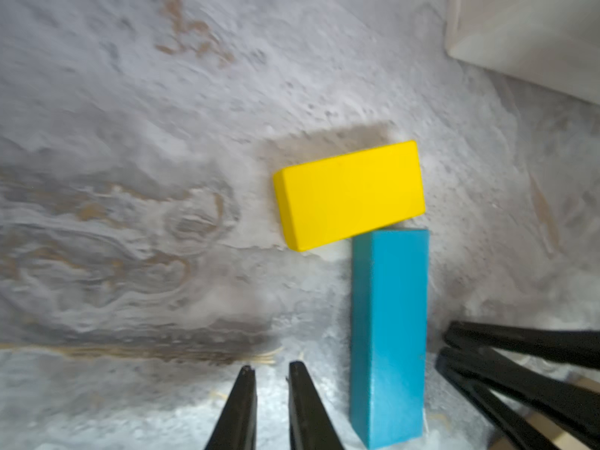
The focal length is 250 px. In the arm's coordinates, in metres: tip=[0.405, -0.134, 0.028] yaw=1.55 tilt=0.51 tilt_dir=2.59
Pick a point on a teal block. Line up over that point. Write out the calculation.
Teal block: at (388, 332)
Spot straight below the gripper: (264, 356)
Error right in the picture ≈ 0.049 m
Error up in the picture ≈ 0.010 m
Picture right, in the arm's axes = (cos(yaw), sin(yaw)) = (cos(1.55), sin(1.55)) = (0.021, 1.000)
Picture up, in the arm's axes = (-sin(yaw), cos(yaw)) = (-1.000, 0.021)
Move = error right × picture right + error up × picture up = 0.049 × (0.021, 1.000) + 0.010 × (-1.000, 0.021) = (-0.009, 0.049) m
New position = tip + move = (0.405, -0.134) + (-0.009, 0.049) = (0.396, -0.085) m
Length of the move = √((-0.009)² + 0.049²) = 0.050 m
Lined up to begin with (within 0.02 m)? 0.050 ≥ 0.02, so no
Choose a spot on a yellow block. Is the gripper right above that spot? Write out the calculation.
Yellow block: at (350, 194)
Spot straight below the gripper: (264, 356)
Error right in the picture ≈ 0.030 m
Error up in the picture ≈ 0.063 m
Picture right, in the arm's axes = (cos(yaw), sin(yaw)) = (cos(1.55), sin(1.55)) = (0.021, 1.000)
Picture up, in the arm's axes = (-sin(yaw), cos(yaw)) = (-1.000, 0.021)
Move = error right × picture right + error up × picture up = 0.030 × (0.021, 1.000) + 0.063 × (-1.000, 0.021) = (-0.062, 0.031) m
New position = tip + move = (0.405, -0.134) + (-0.062, 0.031) = (0.343, -0.103) m
Length of the move = √((-0.062)² + 0.031²) = 0.069 m
Lined up (within 0.02 m)? 0.069 ≥ 0.02, so no
